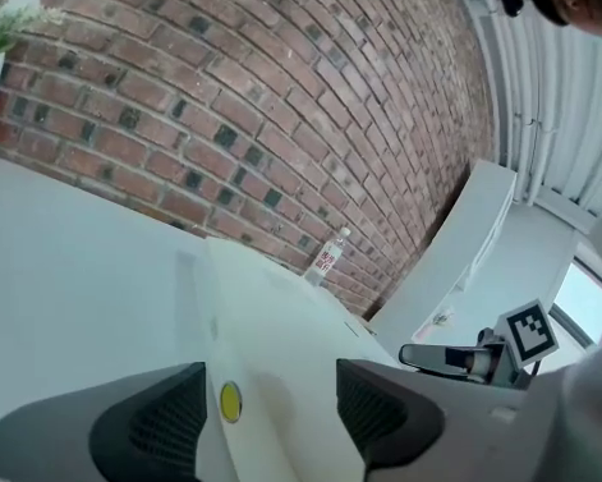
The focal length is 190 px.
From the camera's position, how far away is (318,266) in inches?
25.27

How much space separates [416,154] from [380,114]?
28.3cm

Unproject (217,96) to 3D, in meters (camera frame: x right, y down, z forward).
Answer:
(-0.161, -0.309, 0.342)

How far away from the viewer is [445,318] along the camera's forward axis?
1094 millimetres

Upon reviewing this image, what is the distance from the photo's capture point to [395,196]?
788mm

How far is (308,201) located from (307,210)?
2.7 centimetres

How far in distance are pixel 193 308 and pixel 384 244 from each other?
0.87 metres

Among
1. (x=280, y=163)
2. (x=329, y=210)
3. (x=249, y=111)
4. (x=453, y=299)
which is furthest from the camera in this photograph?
(x=453, y=299)

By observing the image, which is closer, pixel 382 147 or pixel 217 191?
pixel 217 191

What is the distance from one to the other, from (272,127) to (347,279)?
0.68m

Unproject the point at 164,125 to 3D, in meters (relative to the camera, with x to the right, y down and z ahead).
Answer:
(-0.262, -0.243, 0.310)

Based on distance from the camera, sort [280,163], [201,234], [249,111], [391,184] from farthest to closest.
[391,184]
[280,163]
[201,234]
[249,111]

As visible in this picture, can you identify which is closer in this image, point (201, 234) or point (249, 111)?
point (249, 111)

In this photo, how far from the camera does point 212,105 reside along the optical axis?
345mm

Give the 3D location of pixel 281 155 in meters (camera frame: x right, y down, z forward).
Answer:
(-0.045, -0.216, 0.474)

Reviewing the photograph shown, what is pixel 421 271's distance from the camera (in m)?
1.04

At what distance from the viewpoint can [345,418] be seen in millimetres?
70

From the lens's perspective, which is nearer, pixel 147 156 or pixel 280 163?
pixel 147 156

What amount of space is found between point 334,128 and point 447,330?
1366mm

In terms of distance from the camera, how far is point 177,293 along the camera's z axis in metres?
0.23

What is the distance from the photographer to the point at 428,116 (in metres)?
0.69

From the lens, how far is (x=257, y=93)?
0.38 metres

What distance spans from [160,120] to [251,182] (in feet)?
0.79
